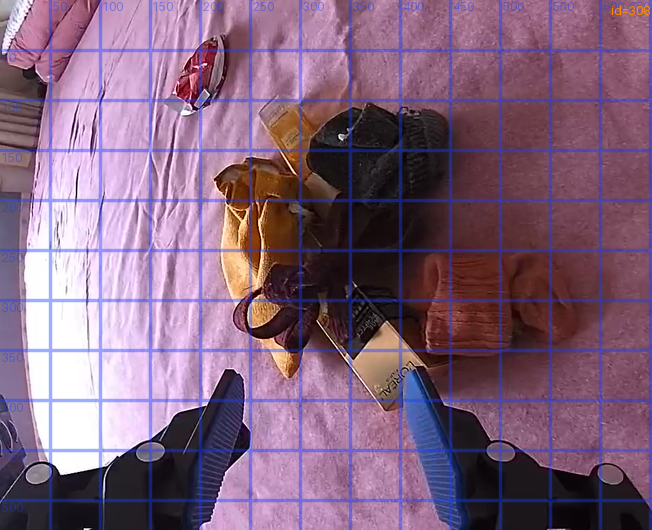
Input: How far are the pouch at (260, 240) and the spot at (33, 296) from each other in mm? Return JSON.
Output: {"answer_mm": 1326}
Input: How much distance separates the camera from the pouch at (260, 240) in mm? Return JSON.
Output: {"answer_mm": 223}
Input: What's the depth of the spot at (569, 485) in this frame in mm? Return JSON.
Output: {"answer_mm": 67}
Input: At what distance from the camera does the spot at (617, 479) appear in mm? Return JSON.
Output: {"answer_mm": 59}
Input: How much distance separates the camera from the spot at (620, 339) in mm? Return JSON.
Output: {"answer_mm": 151}
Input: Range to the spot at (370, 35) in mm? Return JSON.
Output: {"answer_mm": 258}
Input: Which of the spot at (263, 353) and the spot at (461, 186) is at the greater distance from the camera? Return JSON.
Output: {"answer": "spot at (263, 353)"}
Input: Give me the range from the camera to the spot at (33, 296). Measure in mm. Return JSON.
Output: {"answer_mm": 1095}
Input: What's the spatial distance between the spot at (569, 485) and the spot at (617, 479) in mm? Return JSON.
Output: {"answer_mm": 13}
